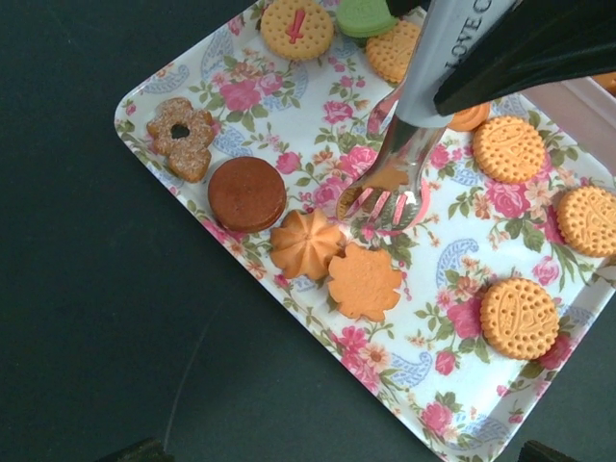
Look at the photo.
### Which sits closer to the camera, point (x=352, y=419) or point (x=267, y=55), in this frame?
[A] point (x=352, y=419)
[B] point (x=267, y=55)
[A]

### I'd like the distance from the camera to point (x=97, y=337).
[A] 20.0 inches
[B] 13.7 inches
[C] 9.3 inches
[C]

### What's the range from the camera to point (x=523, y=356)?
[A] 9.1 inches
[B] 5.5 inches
[A]

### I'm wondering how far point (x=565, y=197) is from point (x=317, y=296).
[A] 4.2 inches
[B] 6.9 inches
[B]

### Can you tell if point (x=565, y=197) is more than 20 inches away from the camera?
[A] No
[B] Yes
[A]

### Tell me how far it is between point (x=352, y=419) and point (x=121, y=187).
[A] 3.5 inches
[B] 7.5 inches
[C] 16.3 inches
[B]

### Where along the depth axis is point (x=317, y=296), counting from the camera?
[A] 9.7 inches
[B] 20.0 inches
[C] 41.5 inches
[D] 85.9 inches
[A]

